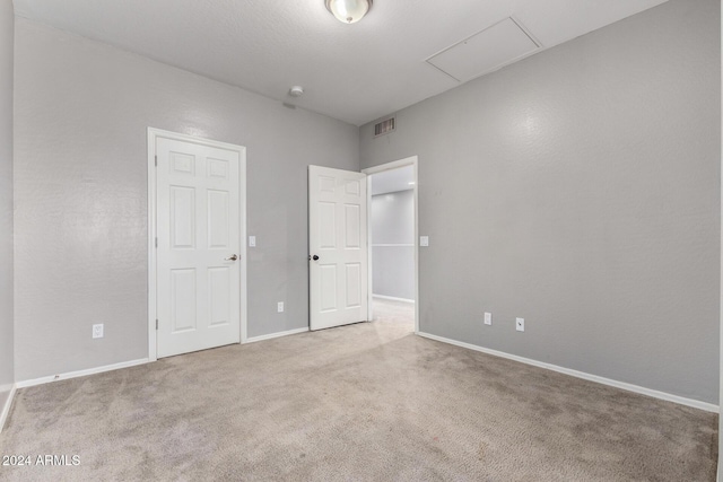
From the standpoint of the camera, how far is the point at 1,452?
1.66m

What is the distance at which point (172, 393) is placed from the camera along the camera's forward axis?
2.34 m

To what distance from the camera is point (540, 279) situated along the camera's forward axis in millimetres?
2891

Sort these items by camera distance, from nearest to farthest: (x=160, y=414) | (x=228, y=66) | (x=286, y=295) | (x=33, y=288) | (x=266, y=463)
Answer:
(x=266, y=463) → (x=160, y=414) → (x=33, y=288) → (x=228, y=66) → (x=286, y=295)

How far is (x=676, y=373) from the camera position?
2232 millimetres

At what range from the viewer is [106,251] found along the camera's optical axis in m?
2.77

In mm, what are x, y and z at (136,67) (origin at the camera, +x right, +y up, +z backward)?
(-1941, 1498, -2932)

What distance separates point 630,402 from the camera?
221cm

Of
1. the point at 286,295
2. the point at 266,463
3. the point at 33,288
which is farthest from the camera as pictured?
the point at 286,295

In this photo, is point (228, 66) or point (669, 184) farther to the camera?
point (228, 66)

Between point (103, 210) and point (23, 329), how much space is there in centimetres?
99

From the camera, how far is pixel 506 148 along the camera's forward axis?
3111 mm

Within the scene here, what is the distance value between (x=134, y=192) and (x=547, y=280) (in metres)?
3.57

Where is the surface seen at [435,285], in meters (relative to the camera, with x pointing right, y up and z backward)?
(0.81, -0.48, -3.71)

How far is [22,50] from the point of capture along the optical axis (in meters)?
2.45

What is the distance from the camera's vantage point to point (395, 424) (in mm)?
1924

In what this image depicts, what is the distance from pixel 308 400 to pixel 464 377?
120 centimetres

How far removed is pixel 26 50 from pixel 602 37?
13.9ft

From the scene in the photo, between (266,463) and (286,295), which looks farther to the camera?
(286,295)

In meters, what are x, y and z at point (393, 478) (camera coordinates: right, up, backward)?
(0.14, -1.04, -1.49)

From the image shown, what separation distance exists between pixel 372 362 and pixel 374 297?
4.17 m

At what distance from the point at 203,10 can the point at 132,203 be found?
1.63 metres
